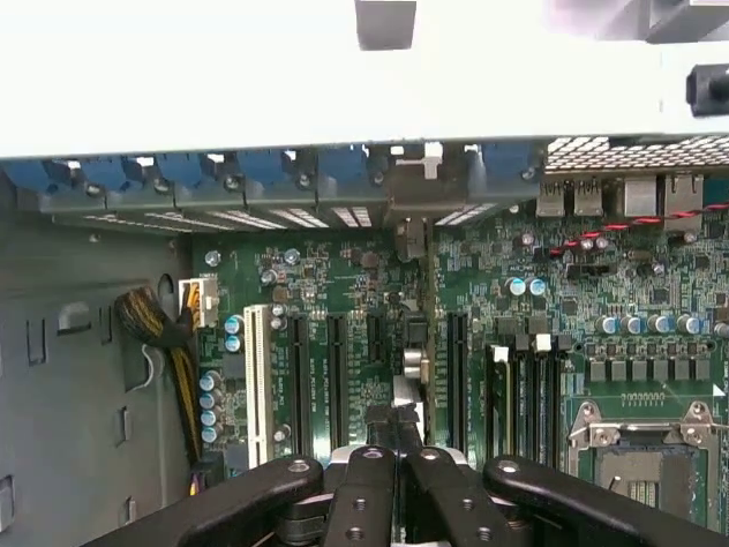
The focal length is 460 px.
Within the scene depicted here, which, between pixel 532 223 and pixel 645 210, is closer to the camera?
pixel 645 210

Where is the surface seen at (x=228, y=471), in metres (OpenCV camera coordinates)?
(-0.071, 0.104, 0.236)

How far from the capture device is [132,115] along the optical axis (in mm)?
85

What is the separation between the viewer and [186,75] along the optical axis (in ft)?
0.276

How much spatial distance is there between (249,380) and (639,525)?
0.598 feet

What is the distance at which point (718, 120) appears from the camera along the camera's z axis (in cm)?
8.3

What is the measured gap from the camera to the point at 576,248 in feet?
0.740

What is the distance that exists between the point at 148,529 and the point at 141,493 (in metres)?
0.141

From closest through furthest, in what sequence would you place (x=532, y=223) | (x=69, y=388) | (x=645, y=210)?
(x=69, y=388), (x=645, y=210), (x=532, y=223)

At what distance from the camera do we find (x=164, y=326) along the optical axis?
174mm

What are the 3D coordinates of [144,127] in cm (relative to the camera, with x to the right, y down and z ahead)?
(-4.1, -2.7, 8.5)

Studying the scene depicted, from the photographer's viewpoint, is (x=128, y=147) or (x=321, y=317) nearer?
(x=128, y=147)

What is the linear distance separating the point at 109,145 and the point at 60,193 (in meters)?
0.054

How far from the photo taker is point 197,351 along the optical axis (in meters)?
0.237

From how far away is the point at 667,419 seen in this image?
230 millimetres

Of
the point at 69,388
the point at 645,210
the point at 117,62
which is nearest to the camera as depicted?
the point at 117,62

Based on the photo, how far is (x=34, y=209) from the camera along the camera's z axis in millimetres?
129

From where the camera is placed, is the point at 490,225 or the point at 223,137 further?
the point at 490,225

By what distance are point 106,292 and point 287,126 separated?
128 mm

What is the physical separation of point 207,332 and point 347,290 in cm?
7.7

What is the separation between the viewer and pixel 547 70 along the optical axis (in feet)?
0.270

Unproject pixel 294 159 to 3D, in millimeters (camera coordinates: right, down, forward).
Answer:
(-19, -30, 121)

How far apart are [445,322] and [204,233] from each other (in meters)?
0.133
